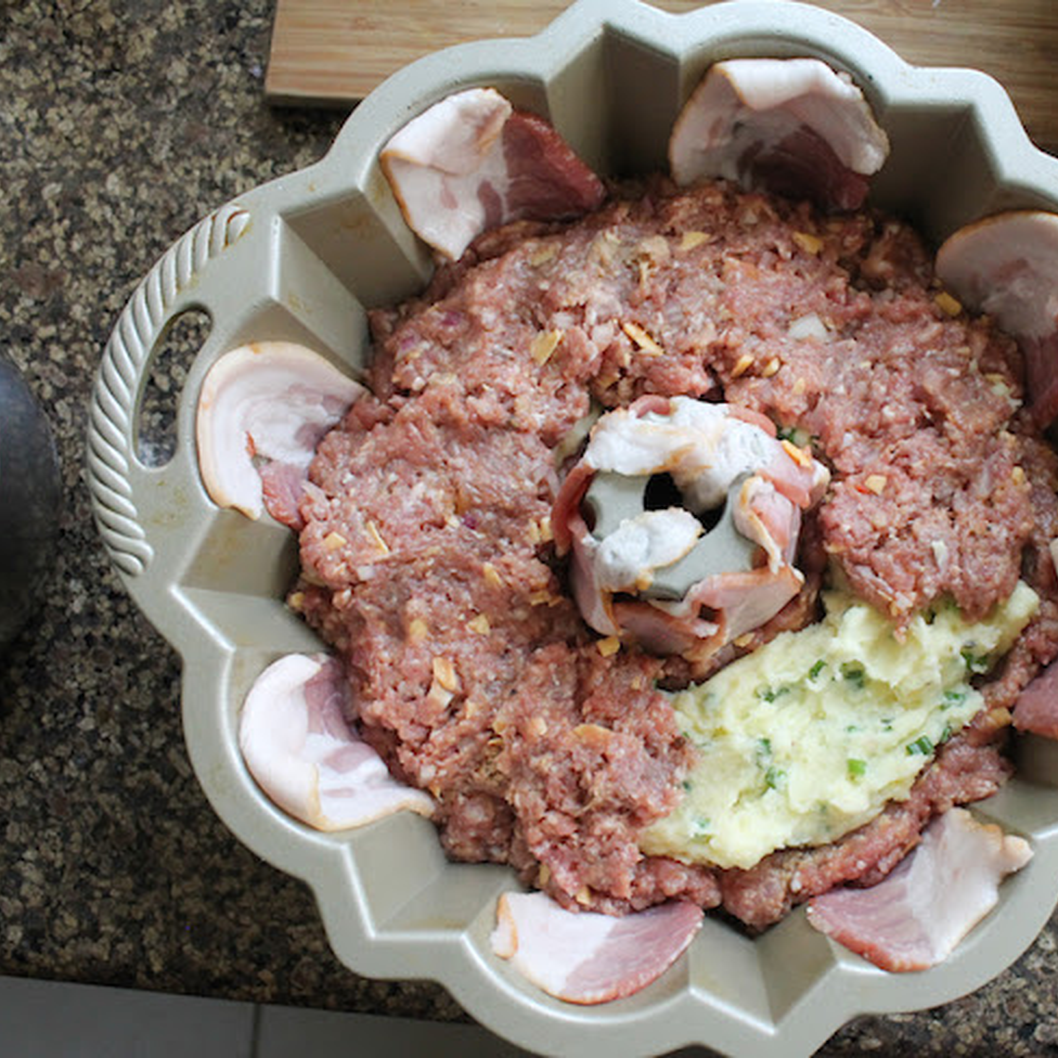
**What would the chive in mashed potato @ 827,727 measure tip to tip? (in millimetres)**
117

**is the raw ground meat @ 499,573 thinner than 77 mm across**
No.

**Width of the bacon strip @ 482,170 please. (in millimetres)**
43

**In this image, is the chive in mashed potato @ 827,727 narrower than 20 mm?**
No.

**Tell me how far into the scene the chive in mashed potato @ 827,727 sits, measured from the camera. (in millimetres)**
499

